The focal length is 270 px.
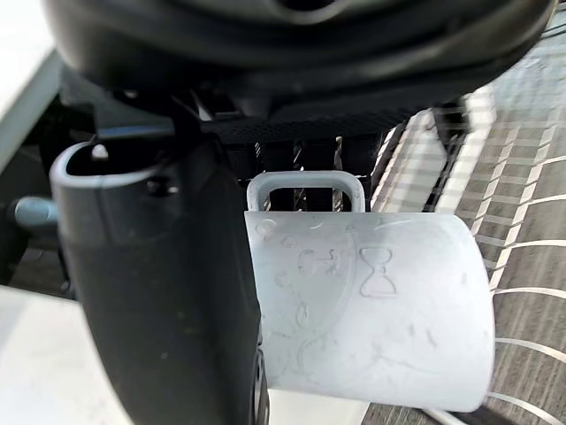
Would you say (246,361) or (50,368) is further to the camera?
(50,368)

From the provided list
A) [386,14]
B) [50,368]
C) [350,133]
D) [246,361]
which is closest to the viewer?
[386,14]

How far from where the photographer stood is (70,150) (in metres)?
0.046

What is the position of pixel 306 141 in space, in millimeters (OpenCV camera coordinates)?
(7, -31, 109)

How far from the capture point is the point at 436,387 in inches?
2.77

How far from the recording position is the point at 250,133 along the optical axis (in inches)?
3.35

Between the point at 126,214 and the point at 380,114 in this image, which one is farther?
the point at 380,114

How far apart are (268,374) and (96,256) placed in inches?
2.19

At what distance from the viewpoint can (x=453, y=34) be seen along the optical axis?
40mm

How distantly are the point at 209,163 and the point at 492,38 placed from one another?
5.1 cm

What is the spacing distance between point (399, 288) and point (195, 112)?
0.068m

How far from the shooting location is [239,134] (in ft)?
0.278

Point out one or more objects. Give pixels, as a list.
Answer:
- handle [305, 180]

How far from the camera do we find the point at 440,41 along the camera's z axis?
4.1cm

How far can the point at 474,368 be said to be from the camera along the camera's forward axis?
0.069m

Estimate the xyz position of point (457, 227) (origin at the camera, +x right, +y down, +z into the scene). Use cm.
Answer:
(5.1, 0.3, 8.1)

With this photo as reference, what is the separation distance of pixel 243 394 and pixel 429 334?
0.050 meters

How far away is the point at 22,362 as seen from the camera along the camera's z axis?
0.176m
